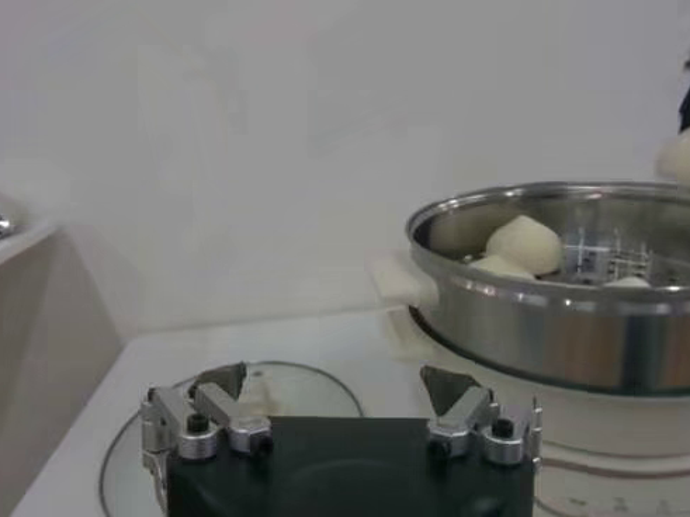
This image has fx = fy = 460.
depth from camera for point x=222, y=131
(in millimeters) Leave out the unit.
639
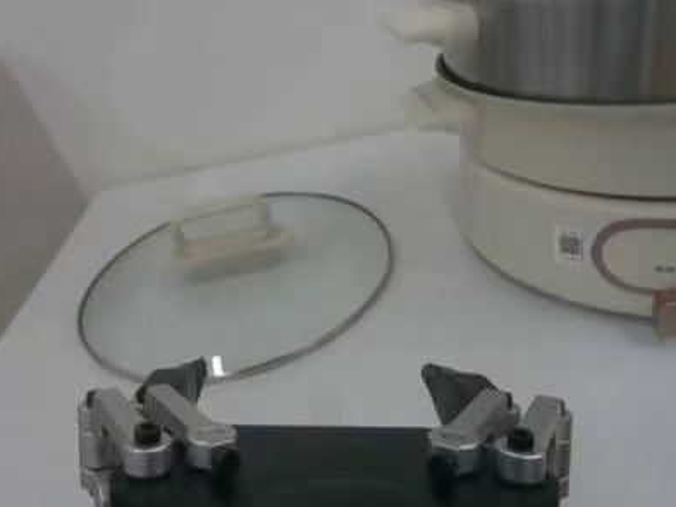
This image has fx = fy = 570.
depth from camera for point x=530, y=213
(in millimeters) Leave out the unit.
367
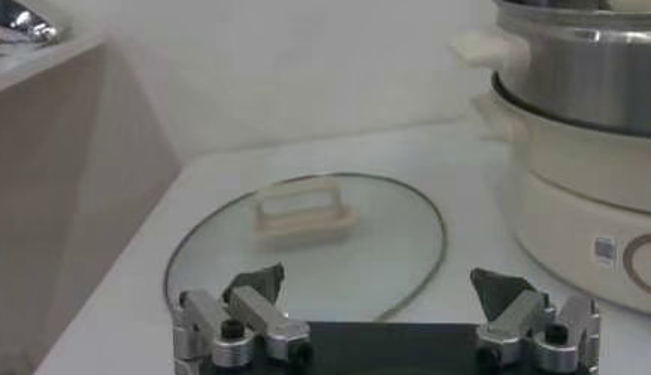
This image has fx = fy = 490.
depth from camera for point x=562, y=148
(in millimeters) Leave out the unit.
322
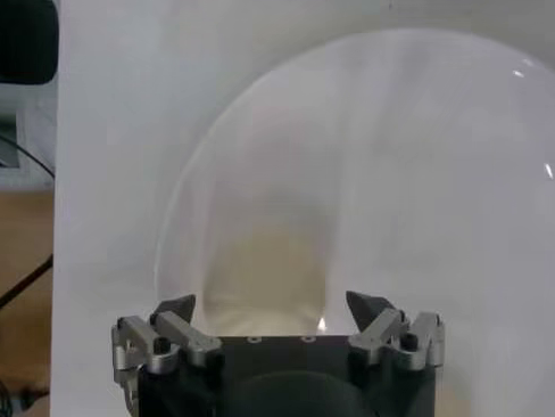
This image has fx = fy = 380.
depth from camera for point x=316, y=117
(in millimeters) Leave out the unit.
236
